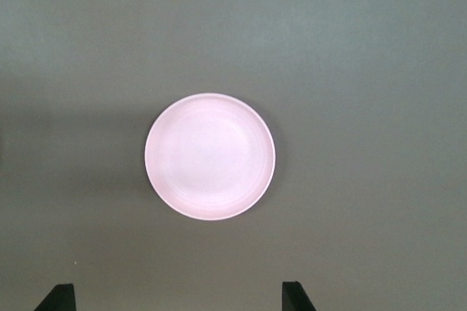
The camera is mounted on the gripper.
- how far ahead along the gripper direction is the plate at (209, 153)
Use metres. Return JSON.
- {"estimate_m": 0.388}
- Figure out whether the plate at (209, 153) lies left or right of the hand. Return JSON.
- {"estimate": "right"}
